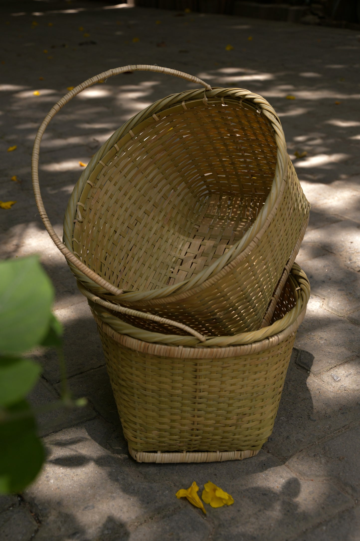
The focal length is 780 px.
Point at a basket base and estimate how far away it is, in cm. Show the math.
Position in the image: (191, 456)
Edges: (131, 456), (257, 454)
Apparent span = √((257 - 131)² + (456 - 454)²) = 126 px
True span ≈ 15.4 cm
Depth = focal length × true span / apparent span = 780 × 15.4 / 126 = 95.3 cm
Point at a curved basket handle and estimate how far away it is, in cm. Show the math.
Position in the image: (36, 159)
Edges: (61, 252), (115, 68)
Apparent span = √((115 - 61)² + (252 - 68)²) = 192 px
True span ≈ 23.9 cm
Depth = focal length × true span / apparent span = 780 × 23.9 / 192 = 97.1 cm
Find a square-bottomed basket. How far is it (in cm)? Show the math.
Position in the image: (200, 383)
Edges: (118, 409), (290, 354)
Apparent span = √((290 - 118)² + (409 - 354)²) = 181 px
True span ≈ 21.5 cm
Depth = focal length × true span / apparent span = 780 × 21.5 / 181 = 92.7 cm
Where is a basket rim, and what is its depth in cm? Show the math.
Position in the image: (239, 246)
Edges: (107, 295), (267, 101)
Apparent span = √((267 - 107)² + (295 - 101)²) = 251 px
True span ≈ 29.0 cm
Depth = focal length × true span / apparent span = 780 × 29.0 / 251 = 90.1 cm
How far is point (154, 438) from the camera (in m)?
0.96
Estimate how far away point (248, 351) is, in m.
0.90
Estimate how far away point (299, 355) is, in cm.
114.6
